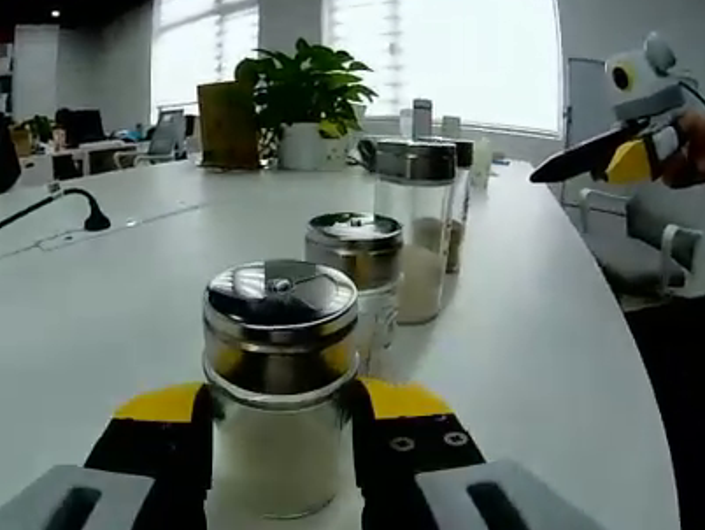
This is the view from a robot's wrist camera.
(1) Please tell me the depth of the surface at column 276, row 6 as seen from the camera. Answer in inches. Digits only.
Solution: 96.5
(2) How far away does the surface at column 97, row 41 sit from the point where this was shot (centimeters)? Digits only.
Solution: 364.8
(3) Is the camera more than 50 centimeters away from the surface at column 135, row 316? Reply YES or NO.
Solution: NO
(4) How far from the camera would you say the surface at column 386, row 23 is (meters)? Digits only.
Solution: 2.197
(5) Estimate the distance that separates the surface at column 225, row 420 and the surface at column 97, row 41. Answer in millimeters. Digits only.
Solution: 6011
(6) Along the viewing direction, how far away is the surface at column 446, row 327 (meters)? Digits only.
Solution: 0.253
